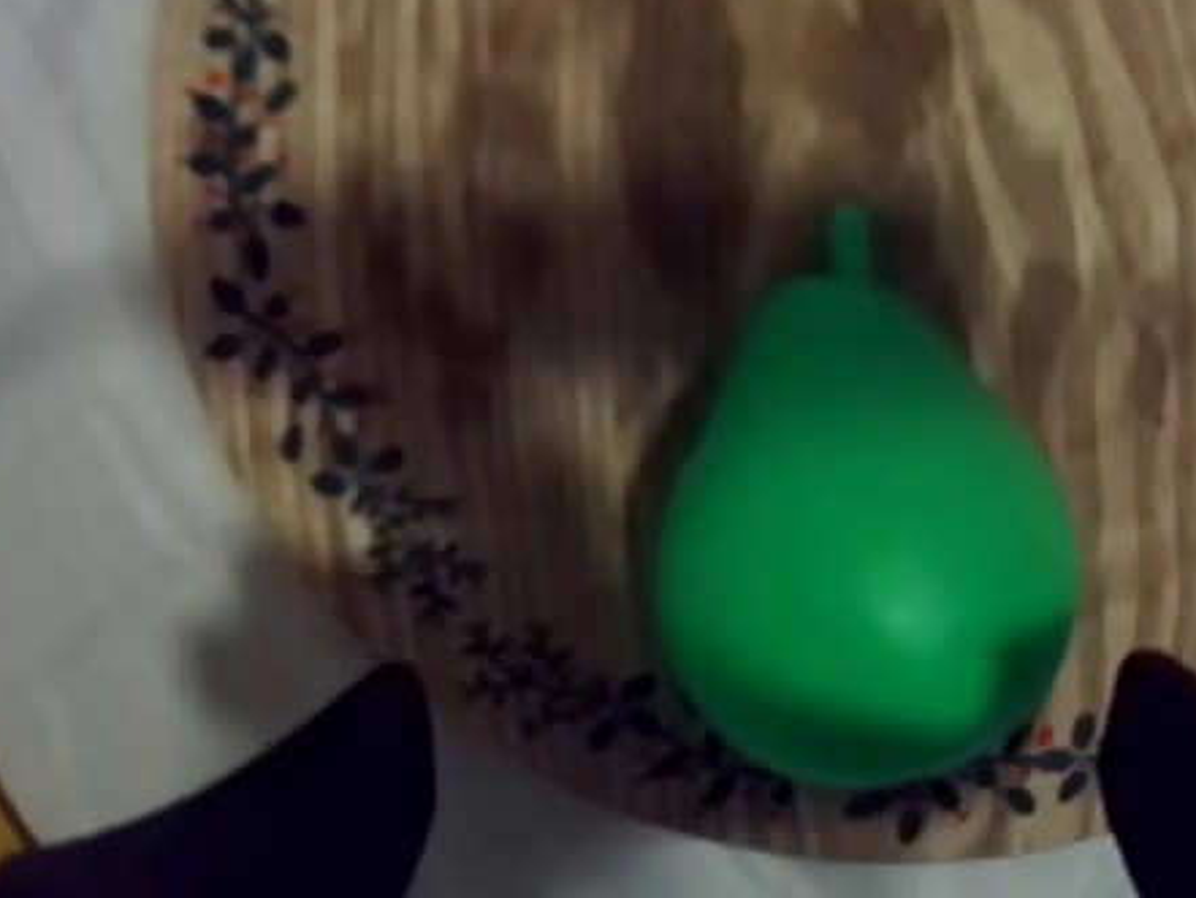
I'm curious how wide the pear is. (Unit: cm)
7.0 cm
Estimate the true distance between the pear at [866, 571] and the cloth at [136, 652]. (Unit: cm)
18.0 cm
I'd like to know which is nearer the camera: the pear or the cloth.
the pear
